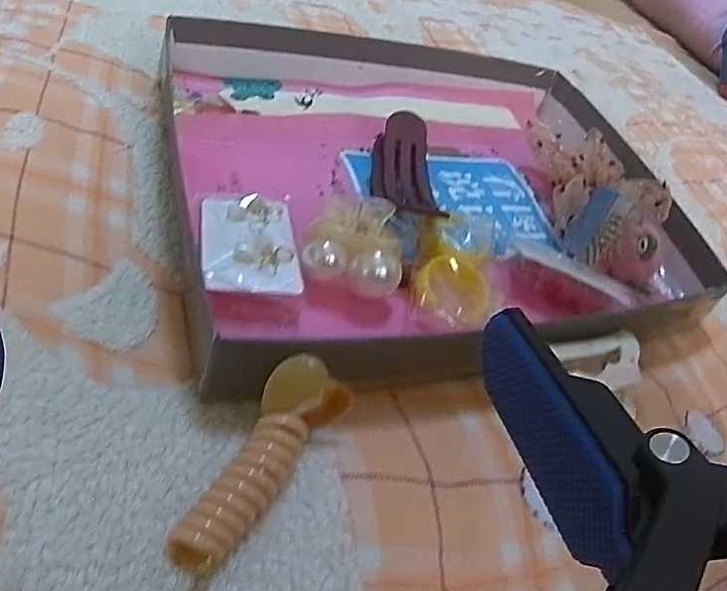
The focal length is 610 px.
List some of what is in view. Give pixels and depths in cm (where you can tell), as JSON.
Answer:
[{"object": "orange spiral hair tie", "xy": [239, 488]}, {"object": "shallow brown box", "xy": [344, 366], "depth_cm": 21.2}]

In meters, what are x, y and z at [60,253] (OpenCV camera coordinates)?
(-0.122, -0.014, 0.226)

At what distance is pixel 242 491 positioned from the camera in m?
0.176

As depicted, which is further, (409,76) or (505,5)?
(505,5)

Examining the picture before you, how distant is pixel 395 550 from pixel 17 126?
0.838 ft

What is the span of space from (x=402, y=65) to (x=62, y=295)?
27.4 cm

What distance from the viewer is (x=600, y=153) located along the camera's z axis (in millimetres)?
377

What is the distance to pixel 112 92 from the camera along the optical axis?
0.994 feet

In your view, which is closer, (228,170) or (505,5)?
(228,170)

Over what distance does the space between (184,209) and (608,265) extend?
236mm

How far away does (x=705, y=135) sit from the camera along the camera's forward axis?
558 millimetres

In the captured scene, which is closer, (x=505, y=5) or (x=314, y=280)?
(x=314, y=280)

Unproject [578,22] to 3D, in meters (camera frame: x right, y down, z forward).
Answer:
(0.291, -0.327, 0.693)

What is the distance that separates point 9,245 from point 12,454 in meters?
0.095

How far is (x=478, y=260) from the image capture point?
290mm

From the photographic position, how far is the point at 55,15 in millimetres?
337

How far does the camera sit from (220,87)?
33.9 cm

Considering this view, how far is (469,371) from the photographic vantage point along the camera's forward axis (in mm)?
252
